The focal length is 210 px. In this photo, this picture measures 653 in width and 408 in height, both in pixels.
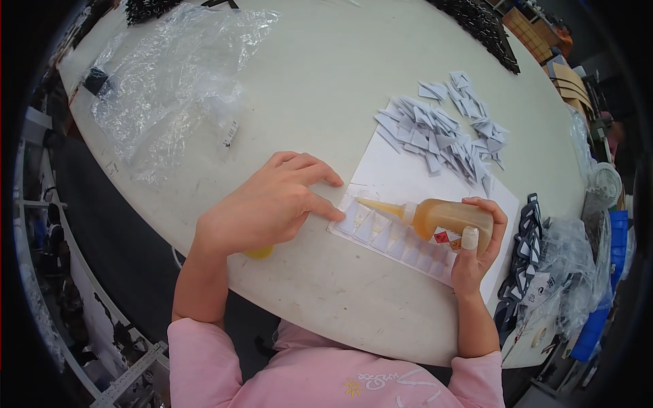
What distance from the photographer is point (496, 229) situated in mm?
198

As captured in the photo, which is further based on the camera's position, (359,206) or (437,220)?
(359,206)

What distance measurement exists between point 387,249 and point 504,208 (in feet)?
0.960

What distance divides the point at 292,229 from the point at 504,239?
1.406 ft

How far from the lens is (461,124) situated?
324 millimetres

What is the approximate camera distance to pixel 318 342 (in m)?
0.327

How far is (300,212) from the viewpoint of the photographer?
201 mm

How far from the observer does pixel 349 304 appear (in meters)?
0.275

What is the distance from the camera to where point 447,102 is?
12.78 inches

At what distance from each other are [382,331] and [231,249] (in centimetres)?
25.6

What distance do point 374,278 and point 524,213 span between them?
400mm

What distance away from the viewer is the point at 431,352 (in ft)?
0.939

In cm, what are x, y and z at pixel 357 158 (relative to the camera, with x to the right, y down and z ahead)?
(3.5, -6.6, 29.1)

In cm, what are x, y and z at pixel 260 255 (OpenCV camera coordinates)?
(-9.7, 6.7, 26.1)

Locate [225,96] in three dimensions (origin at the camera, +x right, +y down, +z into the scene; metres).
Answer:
(-0.150, -0.151, 0.234)

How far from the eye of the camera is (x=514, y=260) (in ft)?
1.010

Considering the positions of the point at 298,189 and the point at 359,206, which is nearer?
the point at 298,189

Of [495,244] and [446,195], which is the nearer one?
[495,244]

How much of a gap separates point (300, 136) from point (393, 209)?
0.162 meters

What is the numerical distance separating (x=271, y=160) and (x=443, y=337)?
41.6 centimetres

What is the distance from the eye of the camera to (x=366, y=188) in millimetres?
289

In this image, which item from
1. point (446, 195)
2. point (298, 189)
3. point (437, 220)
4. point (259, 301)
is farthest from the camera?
point (446, 195)

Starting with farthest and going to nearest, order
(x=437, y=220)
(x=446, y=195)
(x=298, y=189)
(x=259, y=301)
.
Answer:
(x=446, y=195)
(x=259, y=301)
(x=437, y=220)
(x=298, y=189)
